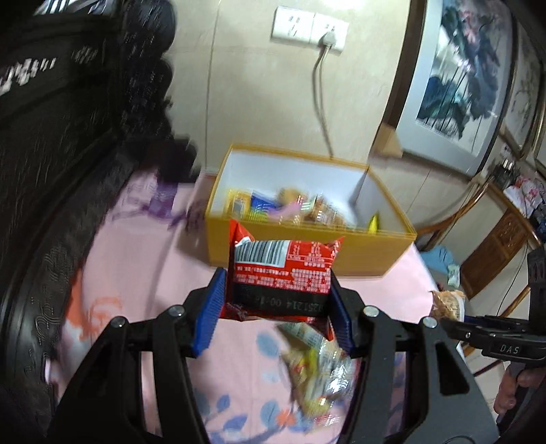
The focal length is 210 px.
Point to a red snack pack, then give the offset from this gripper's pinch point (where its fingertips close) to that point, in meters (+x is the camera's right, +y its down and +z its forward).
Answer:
(283, 273), offset (0.006, -0.007, -0.030)

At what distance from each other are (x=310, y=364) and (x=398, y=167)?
0.669m

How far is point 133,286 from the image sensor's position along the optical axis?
0.883 feet

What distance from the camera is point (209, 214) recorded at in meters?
0.252

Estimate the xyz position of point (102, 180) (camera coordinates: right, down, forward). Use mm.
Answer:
(-337, -73, 311)

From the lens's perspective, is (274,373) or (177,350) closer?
(177,350)

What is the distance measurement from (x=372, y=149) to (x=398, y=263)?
355 millimetres

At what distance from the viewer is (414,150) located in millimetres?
540

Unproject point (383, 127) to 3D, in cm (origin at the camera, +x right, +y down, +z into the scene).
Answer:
(31.6, -25.6, 50.1)

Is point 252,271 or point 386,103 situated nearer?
point 252,271

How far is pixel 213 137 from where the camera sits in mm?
501

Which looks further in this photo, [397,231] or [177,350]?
[397,231]

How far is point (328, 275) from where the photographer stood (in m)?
0.098

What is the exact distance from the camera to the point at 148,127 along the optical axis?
1.236ft

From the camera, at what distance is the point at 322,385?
0.576 ft

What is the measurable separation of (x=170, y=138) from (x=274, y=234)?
335 millimetres

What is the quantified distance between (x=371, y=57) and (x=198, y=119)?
0.476m

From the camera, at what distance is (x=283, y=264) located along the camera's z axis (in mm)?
103
